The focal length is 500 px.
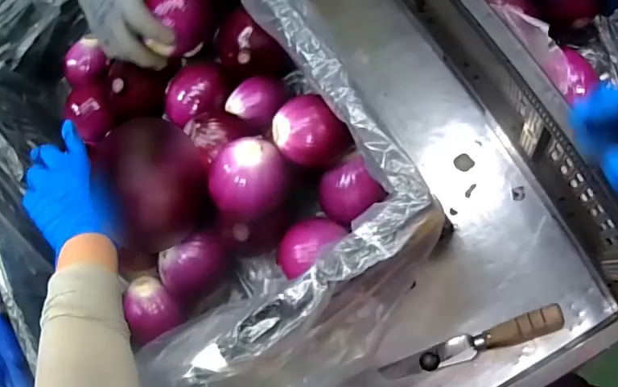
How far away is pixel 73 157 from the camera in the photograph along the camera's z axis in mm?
495

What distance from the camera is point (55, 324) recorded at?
34.7 cm

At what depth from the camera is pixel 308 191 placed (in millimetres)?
545

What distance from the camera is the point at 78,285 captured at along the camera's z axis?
0.38 metres

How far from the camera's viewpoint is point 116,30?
50.3 cm

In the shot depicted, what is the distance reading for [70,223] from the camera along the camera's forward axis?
0.47 m
